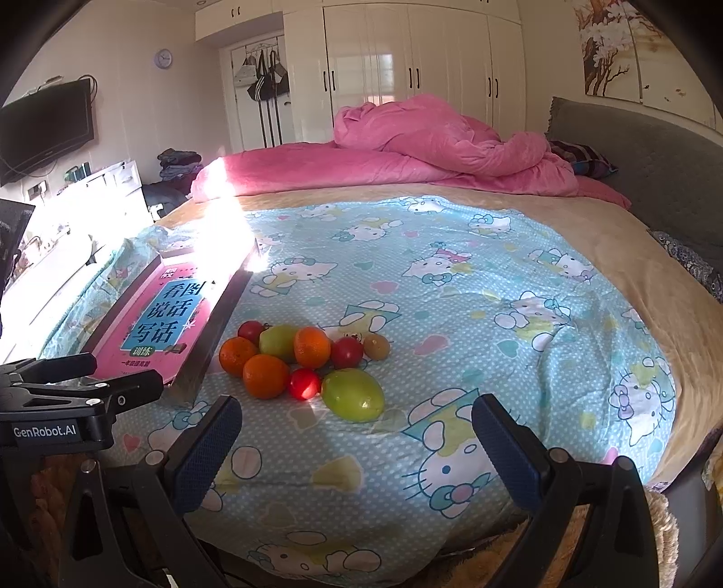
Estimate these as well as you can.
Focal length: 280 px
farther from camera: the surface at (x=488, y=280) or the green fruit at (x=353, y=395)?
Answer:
the surface at (x=488, y=280)
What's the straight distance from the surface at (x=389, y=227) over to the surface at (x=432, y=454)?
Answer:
0.421 meters
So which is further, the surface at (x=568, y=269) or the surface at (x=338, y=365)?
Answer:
the surface at (x=568, y=269)
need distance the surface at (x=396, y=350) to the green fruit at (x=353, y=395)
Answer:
0.081 meters
